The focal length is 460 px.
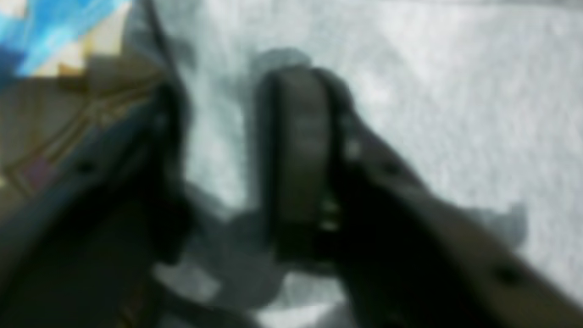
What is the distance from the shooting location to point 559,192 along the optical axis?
0.148m

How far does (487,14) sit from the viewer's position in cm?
13.2

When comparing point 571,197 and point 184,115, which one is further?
point 571,197

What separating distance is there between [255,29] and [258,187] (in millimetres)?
38

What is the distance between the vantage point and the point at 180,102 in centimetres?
10.2

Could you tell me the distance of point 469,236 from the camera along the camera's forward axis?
0.237 ft

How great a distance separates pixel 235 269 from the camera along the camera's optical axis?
11.0 cm

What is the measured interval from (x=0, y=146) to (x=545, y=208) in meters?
0.152

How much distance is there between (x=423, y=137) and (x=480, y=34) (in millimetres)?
35

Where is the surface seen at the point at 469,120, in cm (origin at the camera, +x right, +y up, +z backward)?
(4.9, 1.2, -13.3)

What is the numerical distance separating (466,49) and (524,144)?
0.033 meters

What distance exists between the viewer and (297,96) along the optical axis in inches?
3.87

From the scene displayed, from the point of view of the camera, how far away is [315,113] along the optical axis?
0.096 m

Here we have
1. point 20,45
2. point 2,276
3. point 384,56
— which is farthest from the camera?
point 384,56

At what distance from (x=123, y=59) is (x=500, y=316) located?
0.306 feet

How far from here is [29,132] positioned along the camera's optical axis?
106 mm

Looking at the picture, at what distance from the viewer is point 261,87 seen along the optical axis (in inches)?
4.19

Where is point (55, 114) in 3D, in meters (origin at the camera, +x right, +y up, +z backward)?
(-0.058, 0.012, -0.107)

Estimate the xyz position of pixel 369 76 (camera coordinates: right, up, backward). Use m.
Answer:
(0.021, 0.024, -0.124)

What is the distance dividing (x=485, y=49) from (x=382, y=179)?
0.072 metres

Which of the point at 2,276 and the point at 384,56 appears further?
the point at 384,56

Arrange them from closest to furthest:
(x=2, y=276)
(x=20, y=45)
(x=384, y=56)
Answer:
(x=2, y=276) → (x=20, y=45) → (x=384, y=56)

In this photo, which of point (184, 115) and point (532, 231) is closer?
point (184, 115)
